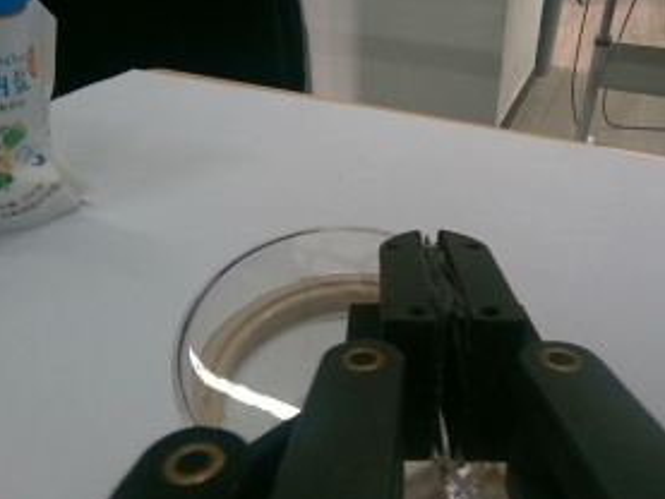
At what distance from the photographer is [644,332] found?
24.9 cm

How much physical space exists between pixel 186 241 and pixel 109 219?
0.066 meters

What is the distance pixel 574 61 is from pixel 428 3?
3.882ft

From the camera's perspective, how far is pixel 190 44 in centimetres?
136.5

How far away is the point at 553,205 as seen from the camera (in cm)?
34.7

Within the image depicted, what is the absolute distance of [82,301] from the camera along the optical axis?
1.002ft

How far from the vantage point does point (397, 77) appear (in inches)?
71.20

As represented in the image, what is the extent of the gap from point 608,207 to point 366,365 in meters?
0.330

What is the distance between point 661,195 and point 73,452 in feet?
1.244

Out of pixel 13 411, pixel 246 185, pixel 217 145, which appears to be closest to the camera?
pixel 13 411

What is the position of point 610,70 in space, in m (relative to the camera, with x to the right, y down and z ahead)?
(0.835, -0.537, 1.476)

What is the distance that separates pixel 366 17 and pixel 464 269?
182.3 cm

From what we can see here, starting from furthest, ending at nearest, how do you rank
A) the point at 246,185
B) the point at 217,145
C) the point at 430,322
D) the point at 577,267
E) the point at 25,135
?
1. the point at 217,145
2. the point at 246,185
3. the point at 25,135
4. the point at 577,267
5. the point at 430,322

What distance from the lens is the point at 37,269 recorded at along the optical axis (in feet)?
1.089

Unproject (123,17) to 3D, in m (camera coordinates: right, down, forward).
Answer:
(-0.467, -0.524, 1.220)

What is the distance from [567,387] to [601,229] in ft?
0.977

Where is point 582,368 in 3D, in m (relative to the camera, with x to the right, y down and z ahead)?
(0.033, 0.016, 0.065)

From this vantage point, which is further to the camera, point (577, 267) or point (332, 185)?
point (332, 185)

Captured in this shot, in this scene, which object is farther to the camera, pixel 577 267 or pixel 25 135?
pixel 25 135

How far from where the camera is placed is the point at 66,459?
225mm

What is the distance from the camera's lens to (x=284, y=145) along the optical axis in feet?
1.476

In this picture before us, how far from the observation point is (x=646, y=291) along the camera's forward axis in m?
0.271
